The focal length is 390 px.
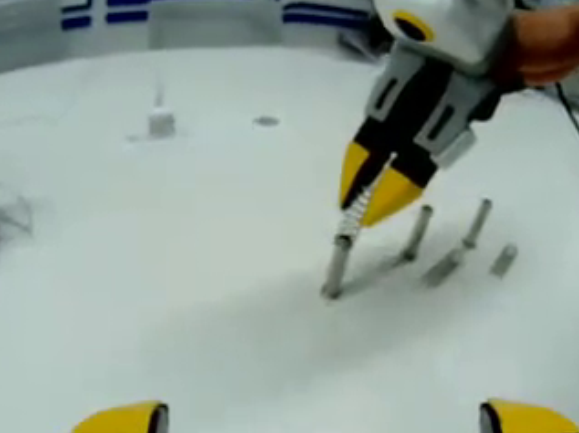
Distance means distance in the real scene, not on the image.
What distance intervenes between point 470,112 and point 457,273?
0.634ft

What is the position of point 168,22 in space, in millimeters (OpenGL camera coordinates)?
(-347, 545, -963)

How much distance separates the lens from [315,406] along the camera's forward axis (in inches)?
8.96

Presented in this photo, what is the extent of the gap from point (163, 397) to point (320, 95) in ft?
2.168

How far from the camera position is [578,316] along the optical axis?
31.5cm

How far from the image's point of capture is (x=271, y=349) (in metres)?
0.262

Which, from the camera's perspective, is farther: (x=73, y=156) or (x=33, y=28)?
(x=33, y=28)

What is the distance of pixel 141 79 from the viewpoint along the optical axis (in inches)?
28.55

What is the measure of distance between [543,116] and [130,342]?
1356 mm

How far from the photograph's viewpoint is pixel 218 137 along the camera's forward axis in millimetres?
526

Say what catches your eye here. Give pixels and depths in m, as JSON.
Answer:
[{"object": "pin", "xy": [336, 269], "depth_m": 0.292}]

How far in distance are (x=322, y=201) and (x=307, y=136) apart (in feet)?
0.585

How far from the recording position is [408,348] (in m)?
0.274

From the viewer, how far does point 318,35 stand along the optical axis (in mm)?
2436

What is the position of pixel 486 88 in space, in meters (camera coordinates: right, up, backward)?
(0.120, 0.080, -0.207)

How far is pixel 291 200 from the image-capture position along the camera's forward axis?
42.3 centimetres

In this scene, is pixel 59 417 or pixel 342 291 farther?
pixel 342 291

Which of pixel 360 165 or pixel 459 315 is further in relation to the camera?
pixel 459 315
